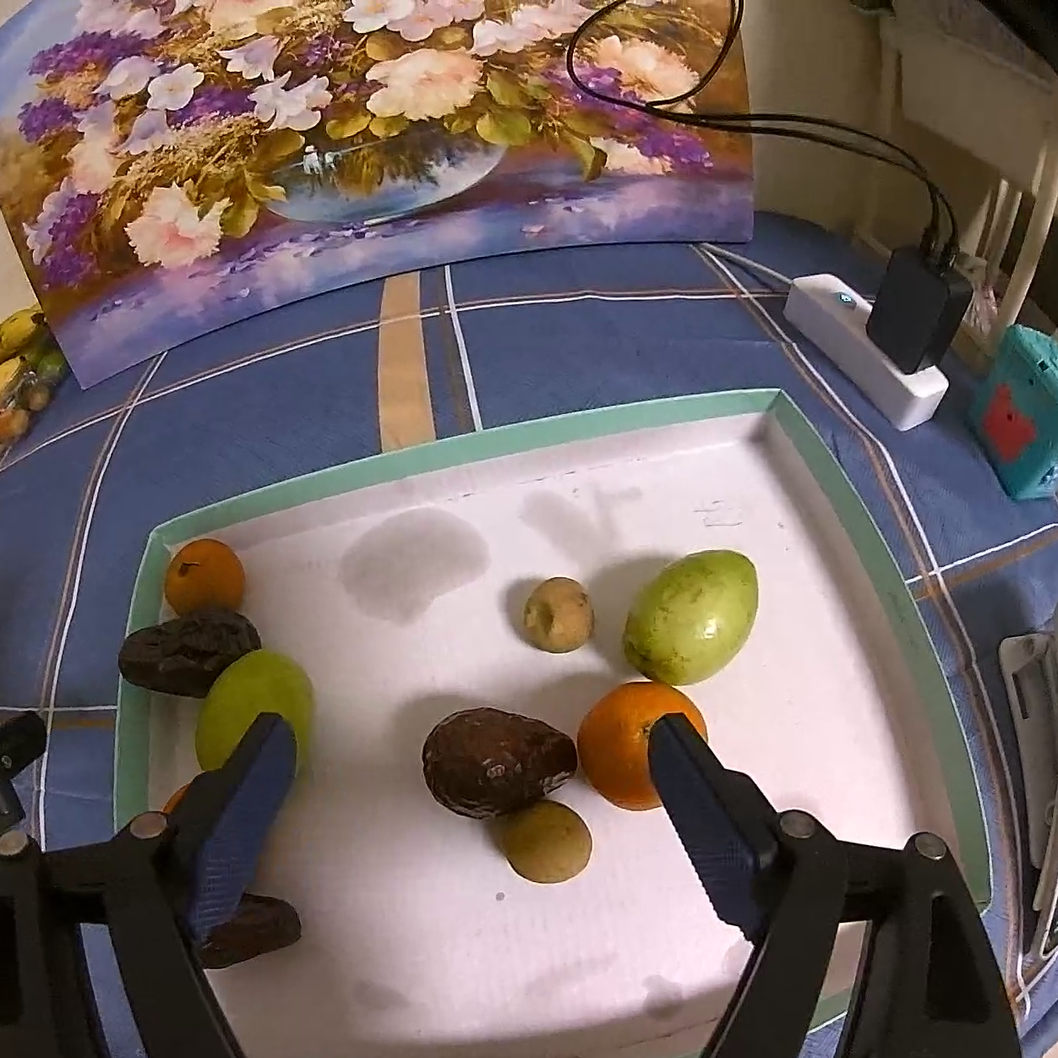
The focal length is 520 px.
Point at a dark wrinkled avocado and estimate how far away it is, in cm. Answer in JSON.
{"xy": [487, 760], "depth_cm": 13.7}
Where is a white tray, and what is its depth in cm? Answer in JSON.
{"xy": [435, 974], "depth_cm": 13.0}
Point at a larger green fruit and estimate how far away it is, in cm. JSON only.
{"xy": [689, 624], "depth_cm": 14.1}
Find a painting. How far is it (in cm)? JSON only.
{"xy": [487, 154], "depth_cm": 26.2}
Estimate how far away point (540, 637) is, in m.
0.168
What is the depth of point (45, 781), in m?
0.179
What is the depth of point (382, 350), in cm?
27.1
